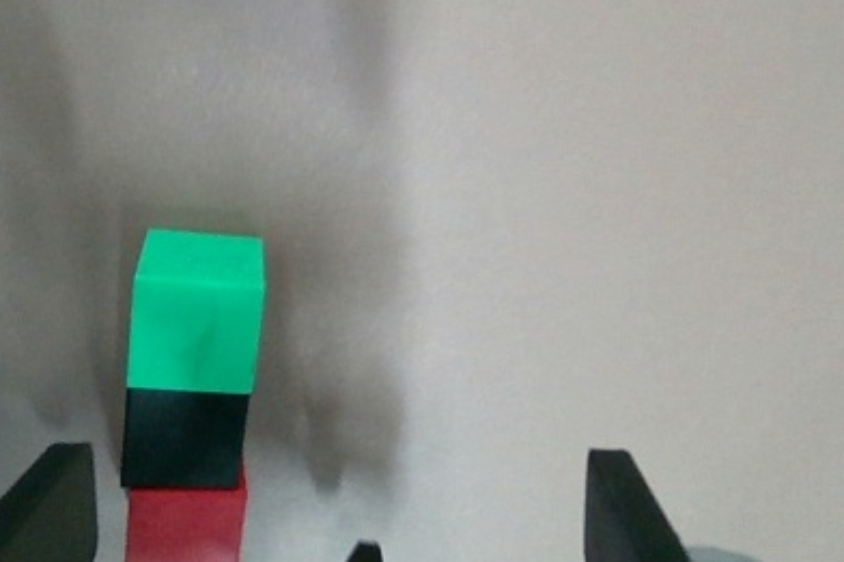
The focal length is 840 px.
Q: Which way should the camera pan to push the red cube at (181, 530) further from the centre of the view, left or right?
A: Right
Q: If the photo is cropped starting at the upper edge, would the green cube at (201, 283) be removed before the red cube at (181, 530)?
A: Yes
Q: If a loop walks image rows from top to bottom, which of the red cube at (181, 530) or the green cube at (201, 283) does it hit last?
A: The red cube
